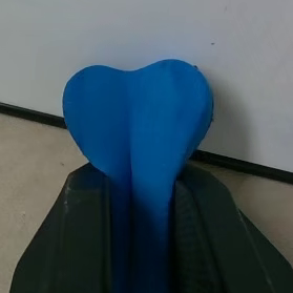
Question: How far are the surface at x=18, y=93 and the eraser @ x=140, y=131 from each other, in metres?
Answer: 0.048 m

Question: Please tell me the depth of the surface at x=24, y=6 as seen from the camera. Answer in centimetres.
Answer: 9.9 cm

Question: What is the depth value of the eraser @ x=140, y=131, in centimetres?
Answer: 9.1 cm

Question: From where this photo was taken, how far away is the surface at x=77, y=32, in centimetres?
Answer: 10.2 cm

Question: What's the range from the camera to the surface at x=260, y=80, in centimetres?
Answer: 10.1 cm

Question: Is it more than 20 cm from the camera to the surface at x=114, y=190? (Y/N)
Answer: N

